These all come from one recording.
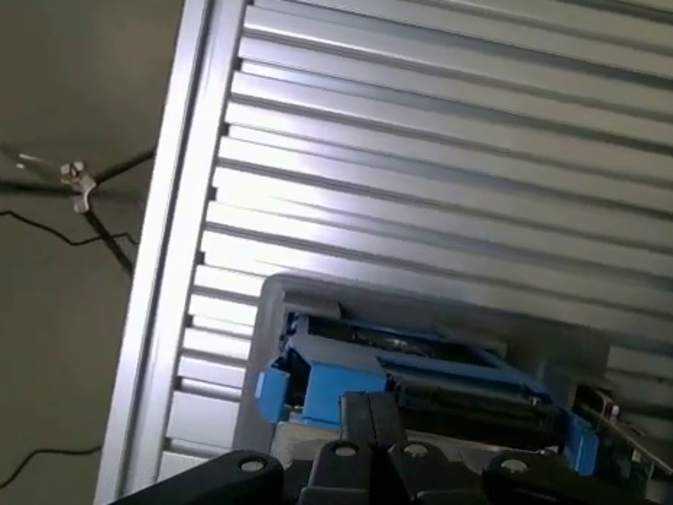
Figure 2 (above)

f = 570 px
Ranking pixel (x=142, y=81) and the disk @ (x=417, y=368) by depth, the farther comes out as pixel (x=142, y=81).
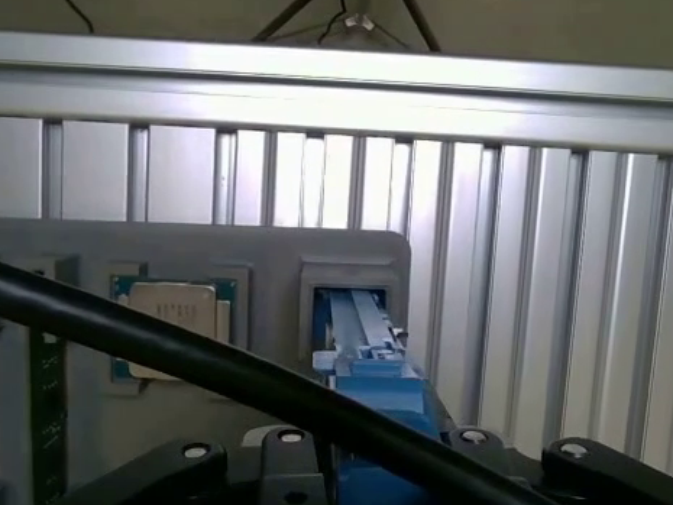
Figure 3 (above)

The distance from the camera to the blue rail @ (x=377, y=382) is 4.8 inches.
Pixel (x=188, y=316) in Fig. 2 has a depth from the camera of 14.0 inches.
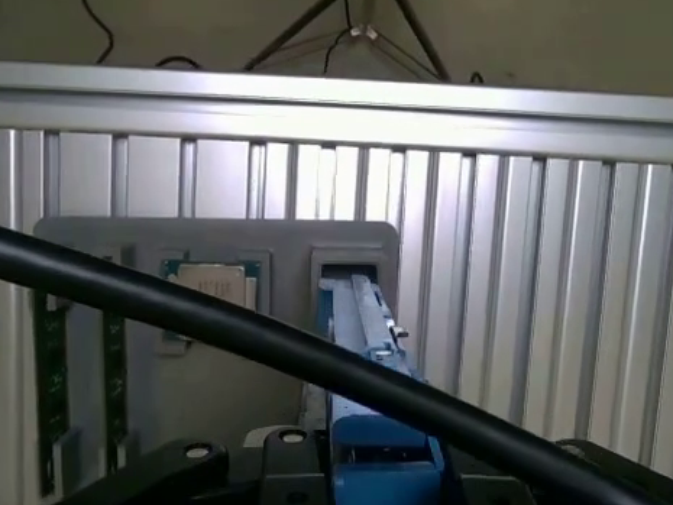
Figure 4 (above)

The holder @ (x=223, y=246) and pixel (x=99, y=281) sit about 9.6 inches from each other.
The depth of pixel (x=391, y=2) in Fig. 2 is 13.6 inches.
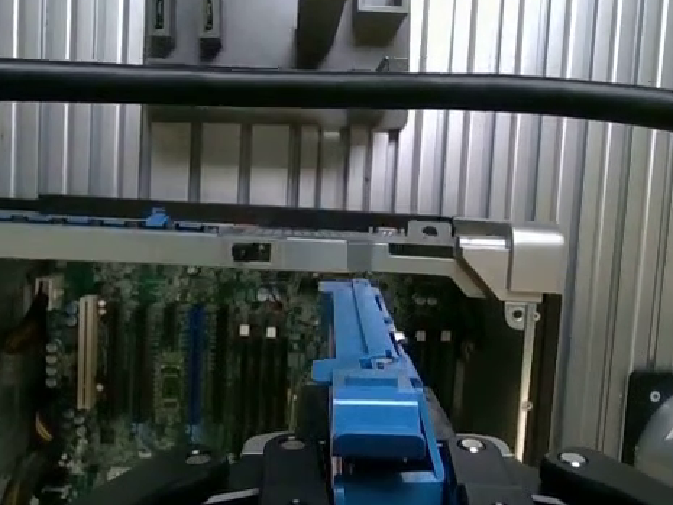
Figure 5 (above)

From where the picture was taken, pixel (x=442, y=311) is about 18.2 inches away.
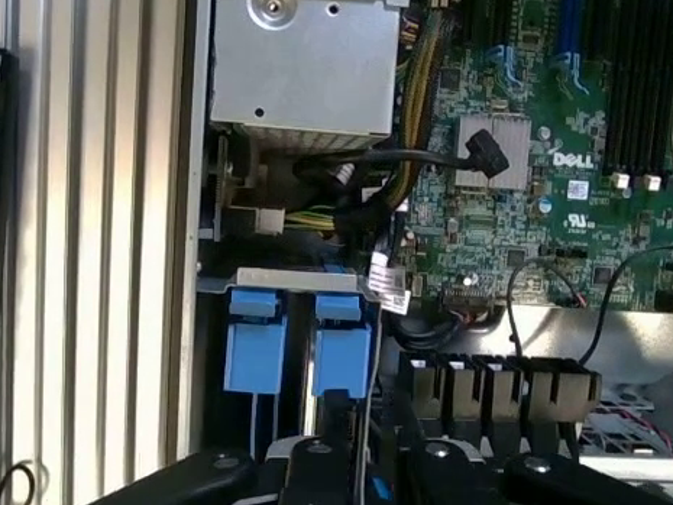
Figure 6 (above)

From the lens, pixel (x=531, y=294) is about 14.4 inches away.
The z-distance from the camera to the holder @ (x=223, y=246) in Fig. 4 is 12.4 inches.
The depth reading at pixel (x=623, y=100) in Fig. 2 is 13.9 inches.
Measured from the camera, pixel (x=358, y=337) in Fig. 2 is 11.5 inches away.
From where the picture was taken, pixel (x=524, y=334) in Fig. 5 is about 12.3 inches away.
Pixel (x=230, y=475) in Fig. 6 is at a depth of 3.9 inches.
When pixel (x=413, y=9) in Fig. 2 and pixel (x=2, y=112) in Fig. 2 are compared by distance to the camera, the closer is pixel (x=413, y=9) in Fig. 2.
